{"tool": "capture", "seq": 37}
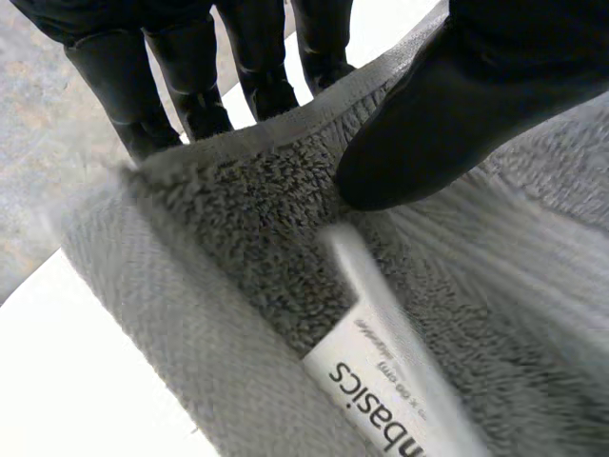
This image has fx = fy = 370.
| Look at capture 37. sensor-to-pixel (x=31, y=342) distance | 38.8 centimetres |
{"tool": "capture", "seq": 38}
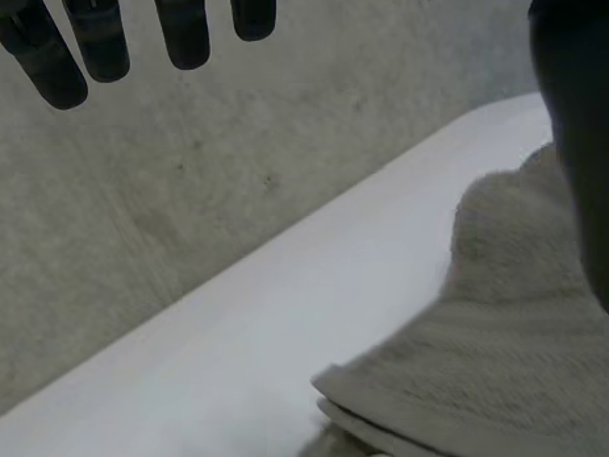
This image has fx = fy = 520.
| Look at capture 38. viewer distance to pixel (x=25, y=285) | 57.7 centimetres |
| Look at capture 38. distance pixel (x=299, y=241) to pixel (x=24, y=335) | 34.9 centimetres |
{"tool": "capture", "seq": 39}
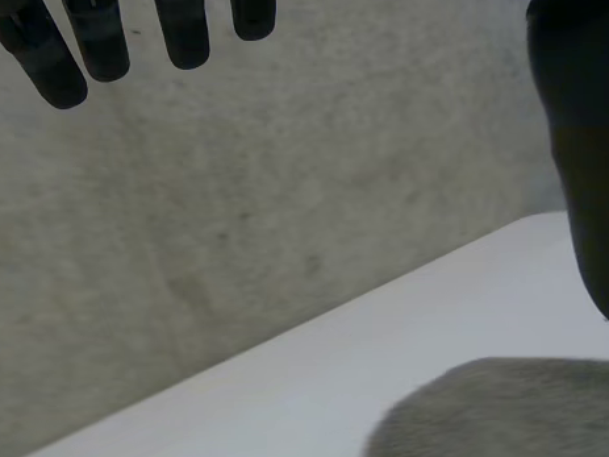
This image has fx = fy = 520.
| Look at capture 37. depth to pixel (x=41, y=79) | 50.2 centimetres |
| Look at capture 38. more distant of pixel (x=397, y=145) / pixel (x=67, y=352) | Pixel (x=397, y=145) |
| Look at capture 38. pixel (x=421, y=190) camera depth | 63.5 centimetres |
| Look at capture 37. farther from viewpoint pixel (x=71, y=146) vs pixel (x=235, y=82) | Pixel (x=235, y=82) |
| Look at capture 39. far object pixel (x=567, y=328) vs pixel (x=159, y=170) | Pixel (x=159, y=170) |
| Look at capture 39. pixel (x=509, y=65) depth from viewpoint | 93.6 centimetres |
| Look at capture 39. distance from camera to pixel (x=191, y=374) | 63.9 centimetres |
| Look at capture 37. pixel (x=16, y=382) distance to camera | 34.4 centimetres |
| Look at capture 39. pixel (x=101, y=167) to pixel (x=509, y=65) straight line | 72.2 centimetres |
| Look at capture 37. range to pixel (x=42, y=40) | 49.1 centimetres |
